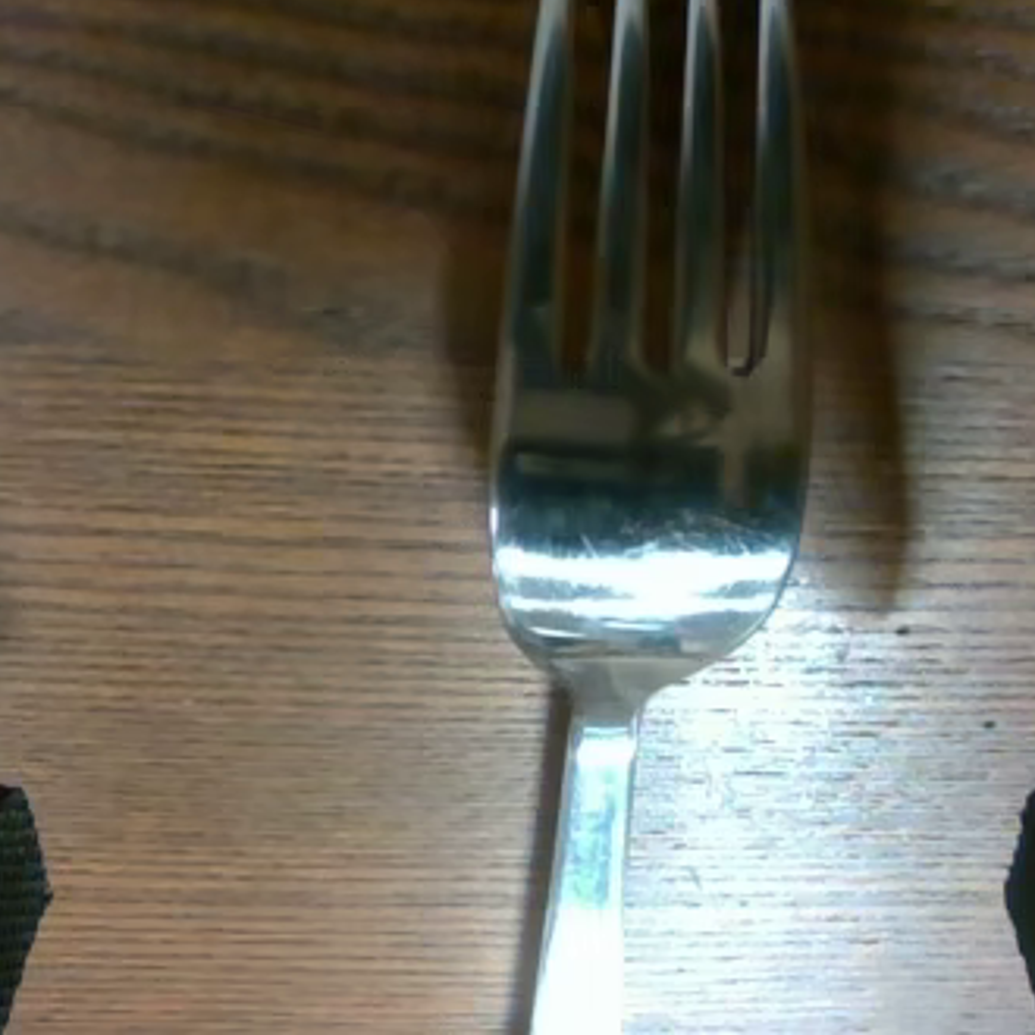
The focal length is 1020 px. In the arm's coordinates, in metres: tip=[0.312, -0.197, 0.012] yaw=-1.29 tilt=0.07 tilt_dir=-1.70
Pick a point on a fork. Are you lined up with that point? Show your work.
Fork: at (653, 450)
Going straight down, the gripper lands at: (501, 692)
Offset right in the image ~ 0.012 m
Offset up in the image ~ 0.037 m
Image right, in the arm's axes = (cos(yaw), sin(yaw)) = (cos(-1.29), sin(-1.29)) = (0.277, -0.961)
Image up, in the arm's axes = (-sin(yaw), cos(yaw)) = (0.961, 0.277)
Move = offset right * image right + offset up * image up = 0.012 * (0.277, -0.961) + 0.037 * (0.961, 0.277) = (0.039, -0.001) m
New position = tip + move = (0.312, -0.197) + (0.039, -0.001) = (0.351, -0.198) m
Length of the move = sqrt(0.039**2 + (-0.001)**2) = 0.039 m
Lined up (within 0.02 m)? 0.039 >= 0.02, so no
